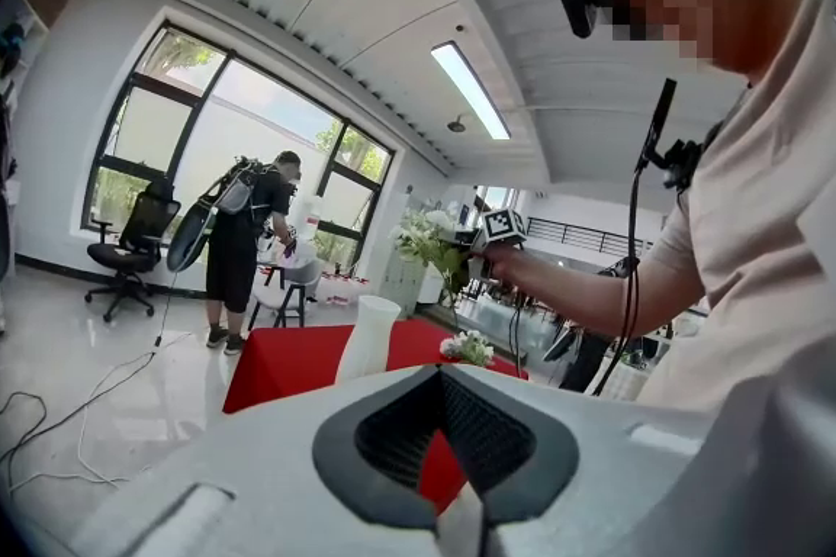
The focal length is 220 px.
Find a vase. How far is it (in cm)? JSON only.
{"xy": [369, 337], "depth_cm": 35.7}
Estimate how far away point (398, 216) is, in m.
3.024
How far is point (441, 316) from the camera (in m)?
3.621
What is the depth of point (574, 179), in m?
2.893
